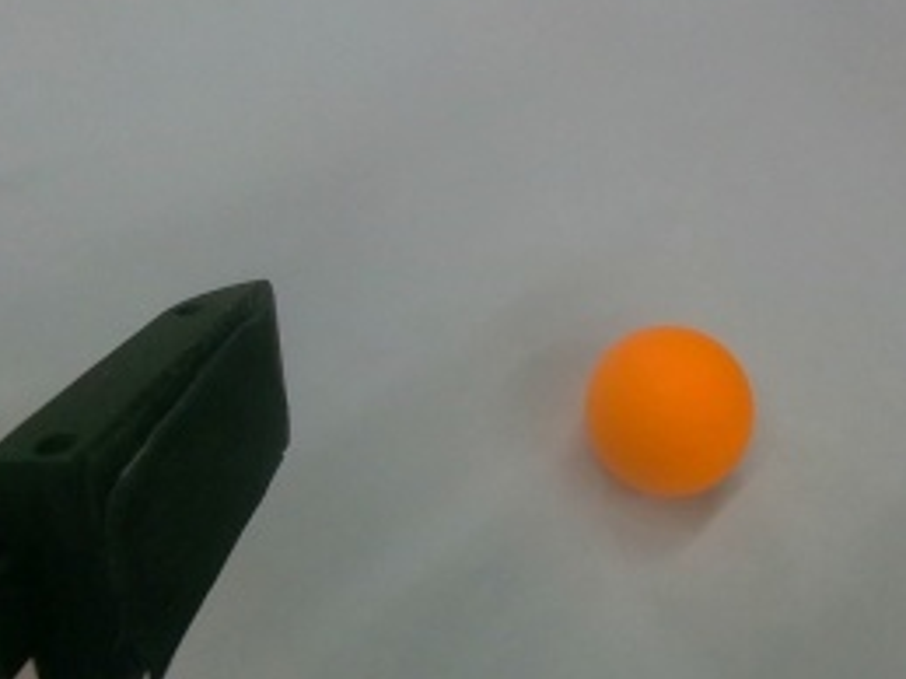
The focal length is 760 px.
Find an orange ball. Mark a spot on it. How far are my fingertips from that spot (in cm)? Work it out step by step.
Where the fingertips would meet: at (604, 316), depth ≈ 11.4 cm
Orange ball: at (669, 411), depth ≈ 16.7 cm
Forward = object depth - fingertip depth = 16.7 - 11.4 = 5.3 cm
Right of the fingertips ≈ 1.9 cm
Down from the fingertips ≈ 2.4 cm
Total distance = √(forward² + right² + down²) = √(5.3² + 1.9² + 2.4²) = 6.1 cm
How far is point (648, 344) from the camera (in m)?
0.175
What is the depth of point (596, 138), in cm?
26.2
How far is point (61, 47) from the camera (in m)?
0.246
